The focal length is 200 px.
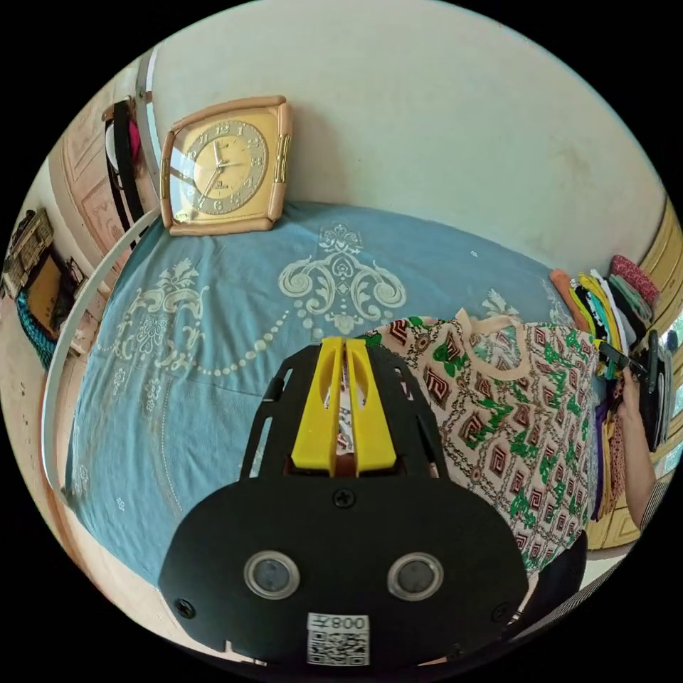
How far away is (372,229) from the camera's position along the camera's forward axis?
1.493 ft

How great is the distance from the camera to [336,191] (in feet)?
1.565

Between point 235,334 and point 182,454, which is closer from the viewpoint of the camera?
point 182,454

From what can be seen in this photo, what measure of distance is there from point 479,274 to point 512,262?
250mm

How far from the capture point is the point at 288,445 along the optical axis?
2.56 inches

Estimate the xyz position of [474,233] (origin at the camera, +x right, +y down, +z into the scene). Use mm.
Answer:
(447, -395, 536)

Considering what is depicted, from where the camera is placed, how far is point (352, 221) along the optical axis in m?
0.465

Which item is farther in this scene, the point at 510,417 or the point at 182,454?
the point at 510,417

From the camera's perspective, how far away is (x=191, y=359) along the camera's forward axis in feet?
0.875

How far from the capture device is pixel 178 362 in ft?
0.857

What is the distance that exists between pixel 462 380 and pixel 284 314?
0.321 meters

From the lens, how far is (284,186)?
356mm

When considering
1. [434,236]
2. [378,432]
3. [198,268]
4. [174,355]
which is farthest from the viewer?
[434,236]

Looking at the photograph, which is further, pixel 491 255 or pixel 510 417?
pixel 491 255

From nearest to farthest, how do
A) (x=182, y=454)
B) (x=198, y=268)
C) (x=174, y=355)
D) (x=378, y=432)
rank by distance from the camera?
(x=378, y=432) → (x=182, y=454) → (x=174, y=355) → (x=198, y=268)

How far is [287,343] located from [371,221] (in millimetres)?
407

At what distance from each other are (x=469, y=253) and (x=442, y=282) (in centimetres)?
19.9

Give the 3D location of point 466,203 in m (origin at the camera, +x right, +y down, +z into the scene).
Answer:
(0.380, -0.448, 0.457)

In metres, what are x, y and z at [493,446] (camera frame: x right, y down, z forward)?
(0.241, 0.159, 0.246)

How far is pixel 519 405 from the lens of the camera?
0.922 feet

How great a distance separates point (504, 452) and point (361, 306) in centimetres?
35.9

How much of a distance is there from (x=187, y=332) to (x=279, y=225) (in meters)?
0.334

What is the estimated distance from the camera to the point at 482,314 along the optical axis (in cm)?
36.9
